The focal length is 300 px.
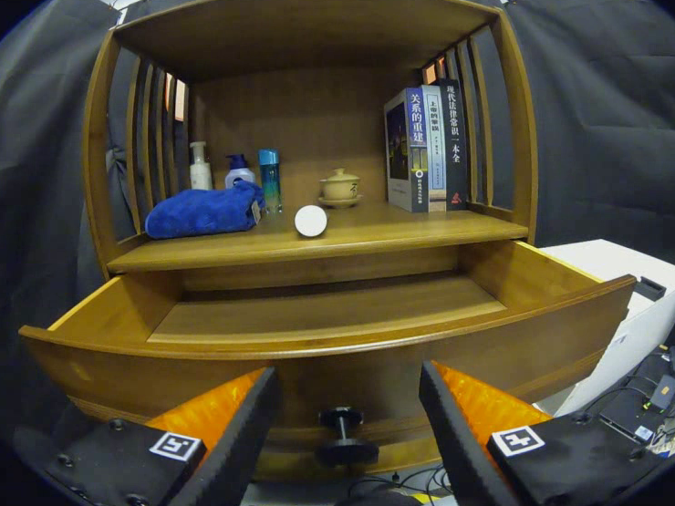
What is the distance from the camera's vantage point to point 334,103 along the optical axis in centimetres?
60.4

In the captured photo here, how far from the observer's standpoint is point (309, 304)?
442 millimetres

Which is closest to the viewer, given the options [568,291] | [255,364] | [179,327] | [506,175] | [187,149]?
[255,364]

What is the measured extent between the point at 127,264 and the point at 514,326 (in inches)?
16.00

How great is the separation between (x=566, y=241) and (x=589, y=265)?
674 mm

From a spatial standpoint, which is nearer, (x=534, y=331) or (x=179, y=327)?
(x=534, y=331)

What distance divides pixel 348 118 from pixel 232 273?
1.510 feet

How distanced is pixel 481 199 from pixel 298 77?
0.505 meters

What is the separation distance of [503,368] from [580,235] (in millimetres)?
1262

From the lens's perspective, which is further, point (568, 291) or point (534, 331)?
point (568, 291)

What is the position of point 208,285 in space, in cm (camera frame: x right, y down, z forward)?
(-23.4, 6.8, 50.3)

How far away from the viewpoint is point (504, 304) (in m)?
0.383

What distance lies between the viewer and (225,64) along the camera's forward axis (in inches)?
18.80

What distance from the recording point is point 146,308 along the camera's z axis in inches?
14.40

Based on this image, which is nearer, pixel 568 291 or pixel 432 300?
pixel 568 291

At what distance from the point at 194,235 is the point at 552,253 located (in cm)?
80.9

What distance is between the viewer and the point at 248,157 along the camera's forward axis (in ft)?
2.051

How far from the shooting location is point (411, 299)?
0.434m

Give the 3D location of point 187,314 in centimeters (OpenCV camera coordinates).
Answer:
(-23.8, 11.2, 42.2)

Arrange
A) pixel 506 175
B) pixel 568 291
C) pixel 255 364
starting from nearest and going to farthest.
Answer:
1. pixel 255 364
2. pixel 568 291
3. pixel 506 175

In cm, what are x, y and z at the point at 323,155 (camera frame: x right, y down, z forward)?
(-3.3, -25.3, 64.2)

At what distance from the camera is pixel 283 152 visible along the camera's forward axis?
2.072ft

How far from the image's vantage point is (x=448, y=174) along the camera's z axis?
480mm
